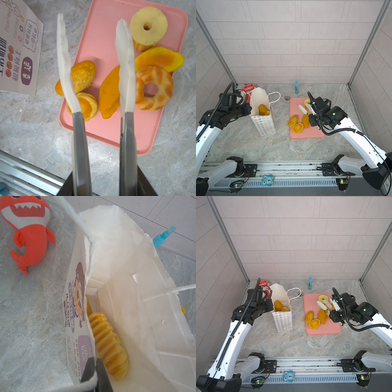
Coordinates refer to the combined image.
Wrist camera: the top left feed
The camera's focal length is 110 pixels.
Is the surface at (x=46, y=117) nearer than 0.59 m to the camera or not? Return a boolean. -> true
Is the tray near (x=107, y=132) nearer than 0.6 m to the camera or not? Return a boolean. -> true
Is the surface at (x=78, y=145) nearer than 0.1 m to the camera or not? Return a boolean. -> true
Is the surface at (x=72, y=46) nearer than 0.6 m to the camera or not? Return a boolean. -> true
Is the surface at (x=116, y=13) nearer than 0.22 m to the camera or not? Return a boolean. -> false
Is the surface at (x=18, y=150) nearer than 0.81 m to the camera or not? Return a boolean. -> true
